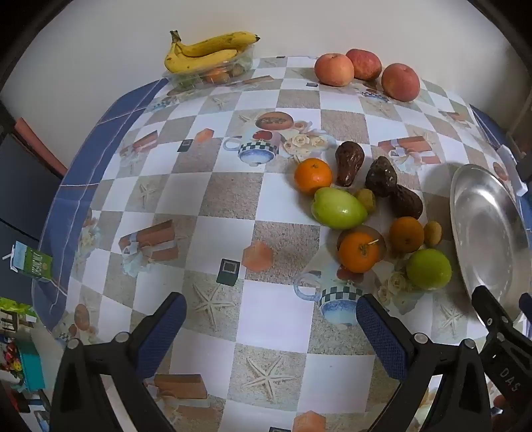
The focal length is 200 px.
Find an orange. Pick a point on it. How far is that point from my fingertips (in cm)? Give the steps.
Where the fingertips would meet: pixel (268, 287), depth ≈ 13.1 cm
Orange: pixel (313, 174), depth ≈ 18.6 cm
Ahead = object depth − fingertip depth = 18.6 − 13.1 = 5.5 cm
Right of the fingertips ≈ 4.2 cm
Down from the fingertips ≈ -9.1 cm
Straight-line distance = √(ahead² + right² + down²) = √(5.5² + 4.2² + (-9.1)²) = 11.4 cm
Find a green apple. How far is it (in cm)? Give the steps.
Position in the image: (335, 207)
Edges: (333, 228), (345, 190)
Apparent size = √((345 − 333)² + (228 − 190)²) = 40 px
Physical size ≈ 3.5 cm
Distance = focal length × physical size ÷ apparent size = 200 × 3.5 ÷ 40 = 17.5 cm
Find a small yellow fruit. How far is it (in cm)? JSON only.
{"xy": [364, 195], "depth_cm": 18.1}
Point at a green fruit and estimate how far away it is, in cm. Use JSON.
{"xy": [429, 270], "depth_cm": 13.9}
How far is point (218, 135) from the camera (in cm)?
26.0
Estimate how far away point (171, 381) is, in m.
0.15
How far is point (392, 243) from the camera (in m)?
0.17
